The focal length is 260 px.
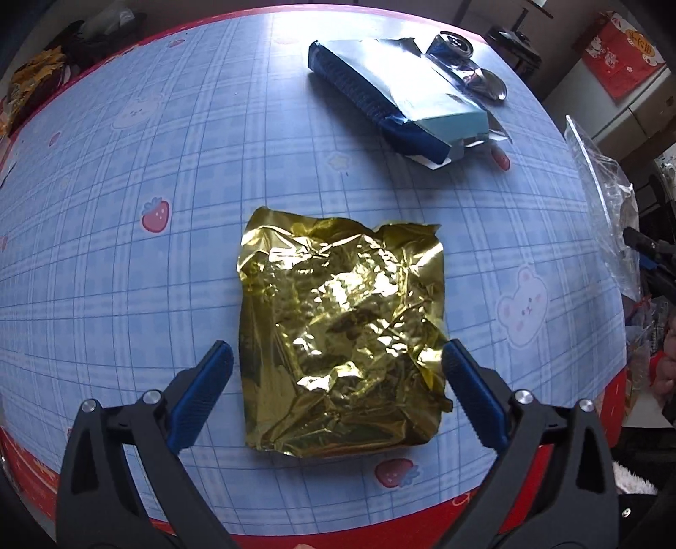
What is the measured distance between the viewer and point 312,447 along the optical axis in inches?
3.94

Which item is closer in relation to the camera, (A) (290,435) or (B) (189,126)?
(A) (290,435)

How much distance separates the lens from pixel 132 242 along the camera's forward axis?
0.454 ft

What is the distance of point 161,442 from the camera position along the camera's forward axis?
45 millimetres

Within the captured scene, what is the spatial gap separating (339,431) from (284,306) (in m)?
0.064

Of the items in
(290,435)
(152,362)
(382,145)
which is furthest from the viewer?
(382,145)

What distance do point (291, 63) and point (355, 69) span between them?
8.9 centimetres

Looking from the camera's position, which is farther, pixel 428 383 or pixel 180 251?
pixel 180 251

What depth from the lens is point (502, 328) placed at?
155mm

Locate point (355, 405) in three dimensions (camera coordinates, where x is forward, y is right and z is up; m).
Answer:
(0.104, 0.008, -0.059)

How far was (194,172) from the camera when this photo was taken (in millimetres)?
157

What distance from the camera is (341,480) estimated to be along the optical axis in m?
0.119

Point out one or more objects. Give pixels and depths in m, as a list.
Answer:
- table [127, 254]: 0.136 m

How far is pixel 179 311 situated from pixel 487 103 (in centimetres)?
36.5

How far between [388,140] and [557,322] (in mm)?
209

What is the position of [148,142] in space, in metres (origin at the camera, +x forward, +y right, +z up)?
(0.159, -0.164, 0.111)

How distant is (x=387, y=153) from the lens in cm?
17.8

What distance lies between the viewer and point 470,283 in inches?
6.31
